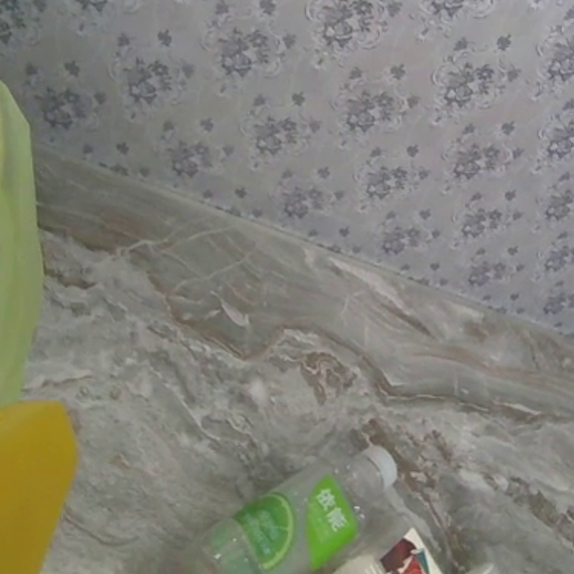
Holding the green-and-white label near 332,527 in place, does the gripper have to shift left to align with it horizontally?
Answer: Yes
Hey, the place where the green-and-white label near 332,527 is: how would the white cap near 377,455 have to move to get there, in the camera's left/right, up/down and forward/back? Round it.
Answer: 3 cm to the left; 2 cm down; 7 cm back
